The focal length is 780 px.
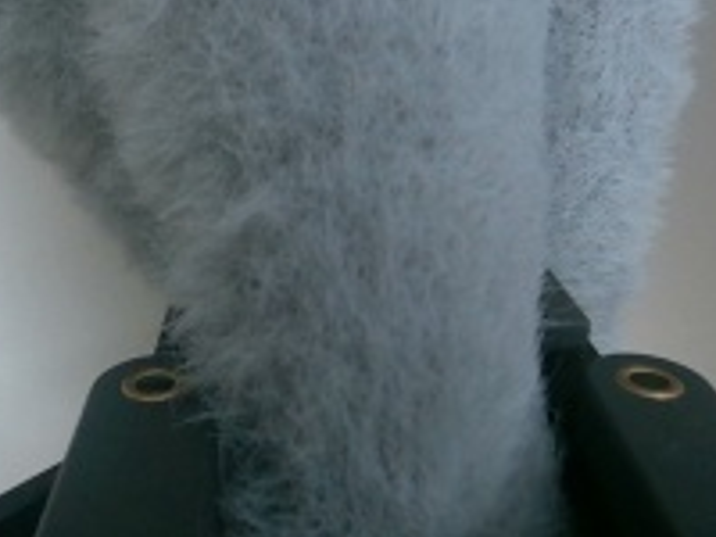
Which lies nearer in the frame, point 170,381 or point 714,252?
point 170,381

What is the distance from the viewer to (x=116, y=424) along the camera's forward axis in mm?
73

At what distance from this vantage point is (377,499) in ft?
0.230

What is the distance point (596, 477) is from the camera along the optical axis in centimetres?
7.4

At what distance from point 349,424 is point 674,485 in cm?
2.7

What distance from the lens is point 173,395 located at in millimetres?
78

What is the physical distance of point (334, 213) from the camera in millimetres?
72

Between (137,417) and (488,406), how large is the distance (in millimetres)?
34

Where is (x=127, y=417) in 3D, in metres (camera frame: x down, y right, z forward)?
(0.015, -0.023, 0.074)

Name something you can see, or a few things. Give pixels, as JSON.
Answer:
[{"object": "mitten", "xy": [352, 173]}]

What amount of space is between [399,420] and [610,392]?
0.073 feet

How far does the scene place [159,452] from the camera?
6.9 centimetres

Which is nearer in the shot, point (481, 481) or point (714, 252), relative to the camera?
point (481, 481)

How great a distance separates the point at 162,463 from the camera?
0.067 metres

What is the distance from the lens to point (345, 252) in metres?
0.071

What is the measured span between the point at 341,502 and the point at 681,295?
0.185 meters

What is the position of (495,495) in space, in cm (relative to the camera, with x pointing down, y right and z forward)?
(2.1, 1.3, 7.3)
